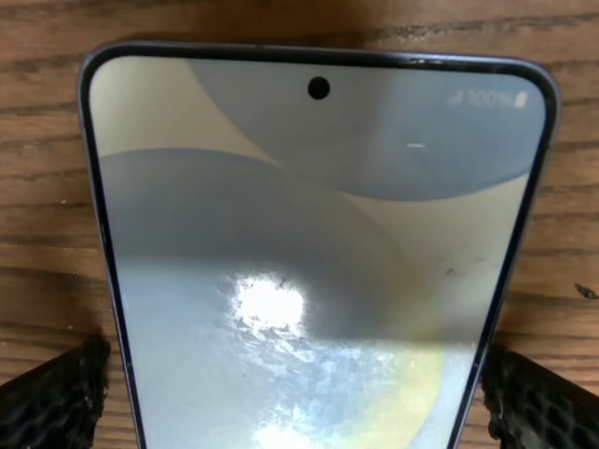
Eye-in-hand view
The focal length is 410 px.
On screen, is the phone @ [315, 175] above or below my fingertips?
In the frame, the phone @ [315, 175] is above the fingertips.

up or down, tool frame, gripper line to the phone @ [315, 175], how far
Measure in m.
Target offset 0.050 metres up.

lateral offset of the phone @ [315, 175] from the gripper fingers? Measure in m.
Probably 0.004 metres to the right.

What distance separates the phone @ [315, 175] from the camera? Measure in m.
Roughly 0.068 metres from the viewpoint.

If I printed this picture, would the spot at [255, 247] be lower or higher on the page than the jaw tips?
In the picture, the spot at [255, 247] appears higher than the jaw tips.

